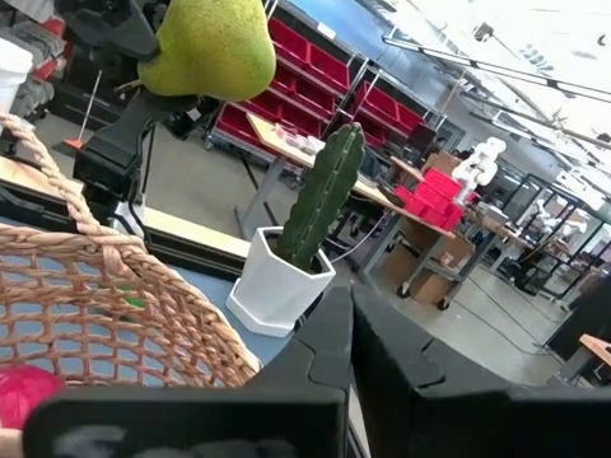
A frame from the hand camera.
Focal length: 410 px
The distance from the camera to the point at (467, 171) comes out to 3.27m.
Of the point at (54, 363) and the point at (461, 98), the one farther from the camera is the point at (461, 98).
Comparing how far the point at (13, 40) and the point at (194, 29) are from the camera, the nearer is the point at (194, 29).
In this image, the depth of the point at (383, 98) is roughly 4.89m.
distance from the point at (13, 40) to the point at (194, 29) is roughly 2.58m
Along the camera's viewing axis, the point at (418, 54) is 5.13m out.
